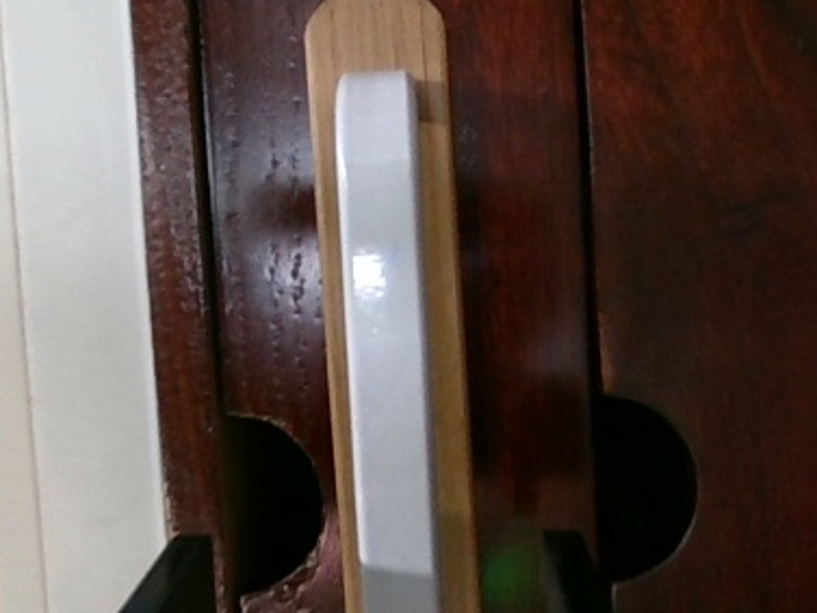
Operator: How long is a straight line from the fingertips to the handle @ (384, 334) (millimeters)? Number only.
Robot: 43
